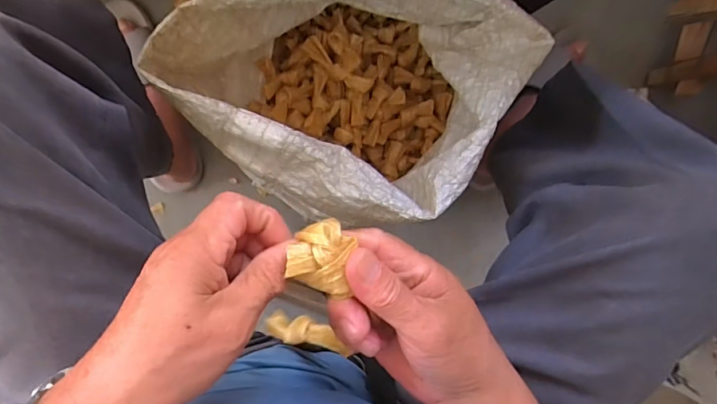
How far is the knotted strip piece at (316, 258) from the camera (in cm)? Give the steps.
Endpoints: (329, 218), (329, 297)
Real size: about 4.3 cm
Size in pixels = 297 - 218 = 79 px
Focal length: about 460 px
Depth = focal length * real size / size in pixels = 460 * 4.3 / 79 = 25.0 cm
